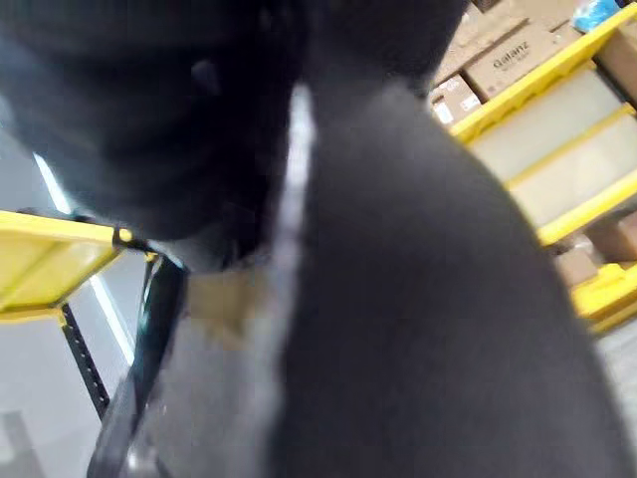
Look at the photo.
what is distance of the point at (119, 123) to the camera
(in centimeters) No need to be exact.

The point at (119, 123) has a depth from the camera of 4 centimeters.

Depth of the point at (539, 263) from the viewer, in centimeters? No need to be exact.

The camera is separated from the point at (539, 263) by 5 centimeters.

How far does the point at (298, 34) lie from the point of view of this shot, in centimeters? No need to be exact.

The depth of the point at (298, 34) is 5 centimeters.

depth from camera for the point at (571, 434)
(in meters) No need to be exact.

In camera coordinates, the point at (571, 434) has a depth of 0.06 meters.

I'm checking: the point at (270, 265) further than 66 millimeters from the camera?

No.

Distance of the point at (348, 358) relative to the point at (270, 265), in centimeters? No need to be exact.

The segment joining the point at (270, 265) and the point at (348, 358) has a length of 2 centimeters.

